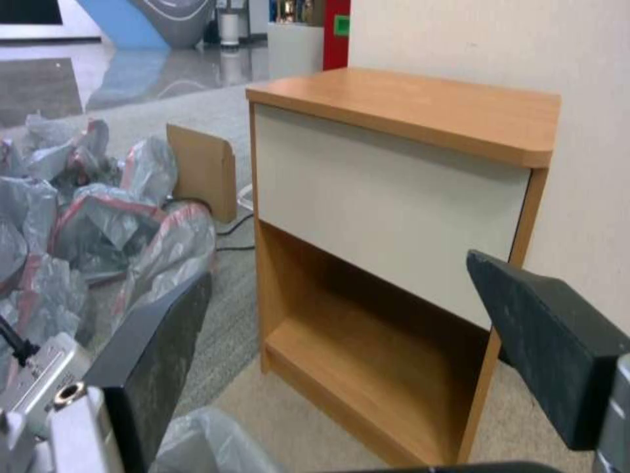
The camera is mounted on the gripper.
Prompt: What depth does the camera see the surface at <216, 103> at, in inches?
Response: 97.6 in

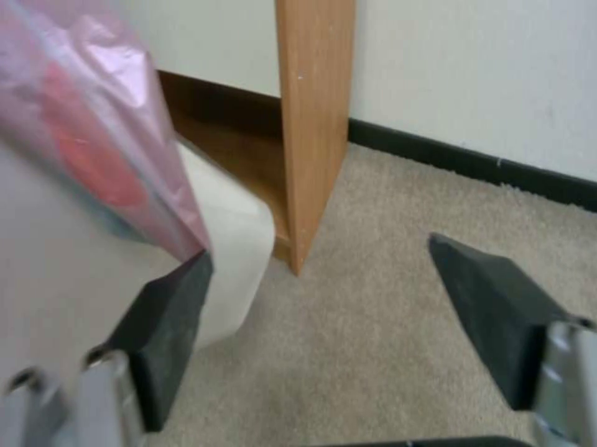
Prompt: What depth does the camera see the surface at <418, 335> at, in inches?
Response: 20.2 in

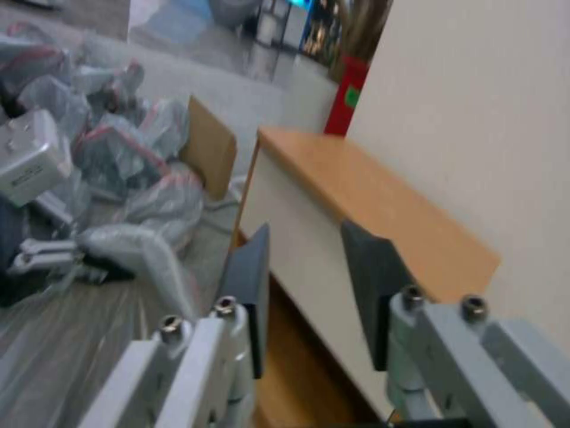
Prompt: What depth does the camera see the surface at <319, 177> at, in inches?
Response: 18.5 in

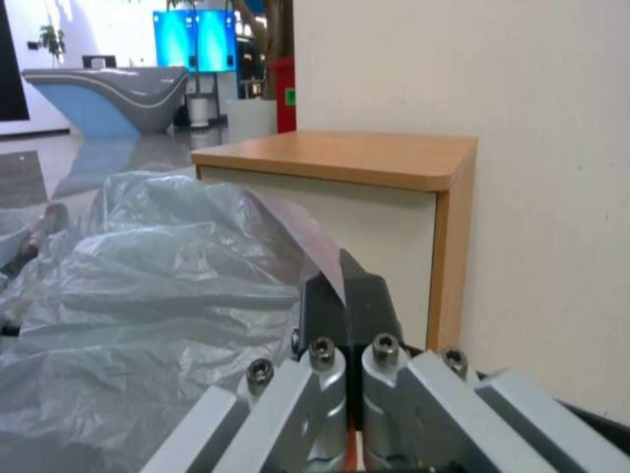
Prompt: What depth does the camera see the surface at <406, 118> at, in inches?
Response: 25.6 in

